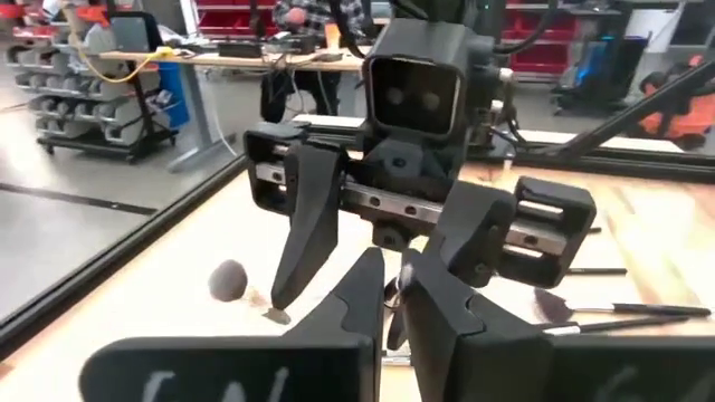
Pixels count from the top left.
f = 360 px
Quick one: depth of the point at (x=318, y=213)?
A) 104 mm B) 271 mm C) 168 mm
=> C) 168 mm
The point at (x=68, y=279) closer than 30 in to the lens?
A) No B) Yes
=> B) Yes
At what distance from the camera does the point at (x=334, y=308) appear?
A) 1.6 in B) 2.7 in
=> B) 2.7 in
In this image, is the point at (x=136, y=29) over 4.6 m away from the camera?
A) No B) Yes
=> A) No
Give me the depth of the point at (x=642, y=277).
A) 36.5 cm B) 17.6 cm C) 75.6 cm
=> A) 36.5 cm
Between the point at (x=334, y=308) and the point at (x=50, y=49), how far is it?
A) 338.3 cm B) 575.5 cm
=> A) 338.3 cm
